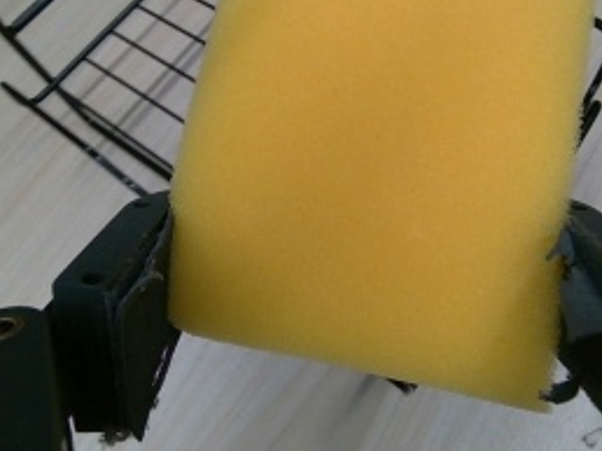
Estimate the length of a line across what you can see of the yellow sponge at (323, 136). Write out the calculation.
Physical span ~ 6.7 cm
Opposite edges: (188, 122), (571, 164)
Span in the image = sqrt((571 - 188)**2 + (164 - 122)**2) = 385 px
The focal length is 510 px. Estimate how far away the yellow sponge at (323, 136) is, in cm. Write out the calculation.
Distance from the camera = focal length * physical span / span in the image = 510 * 6.7 / 385 = 8.9 cm
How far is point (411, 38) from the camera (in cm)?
8.7
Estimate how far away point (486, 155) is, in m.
0.083
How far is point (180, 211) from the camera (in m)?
0.090
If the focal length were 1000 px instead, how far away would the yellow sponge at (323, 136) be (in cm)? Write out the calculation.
Distance from the camera = focal length * physical span / span in the image = 1000 * 6.7 / 385 = 17.4 cm
